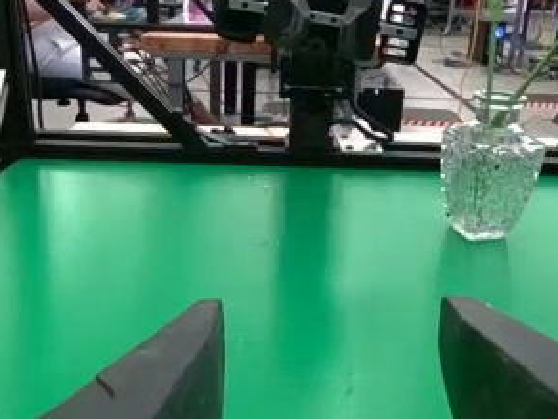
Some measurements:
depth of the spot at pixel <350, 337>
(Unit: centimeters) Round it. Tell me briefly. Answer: The depth of the spot at pixel <350, 337> is 43 cm.
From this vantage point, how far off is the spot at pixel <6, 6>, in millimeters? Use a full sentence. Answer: From the lens, the spot at pixel <6, 6> is about 718 mm away.
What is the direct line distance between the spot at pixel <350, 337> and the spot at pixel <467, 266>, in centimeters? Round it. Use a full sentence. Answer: The vector from the spot at pixel <350, 337> to the spot at pixel <467, 266> has a length of 16 cm.
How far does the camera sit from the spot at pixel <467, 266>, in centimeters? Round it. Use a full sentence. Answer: The camera sees the spot at pixel <467, 266> at a depth of 54 cm.
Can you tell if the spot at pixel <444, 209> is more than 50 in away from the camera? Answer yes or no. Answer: No.
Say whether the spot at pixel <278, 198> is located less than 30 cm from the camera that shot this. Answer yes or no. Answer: No.
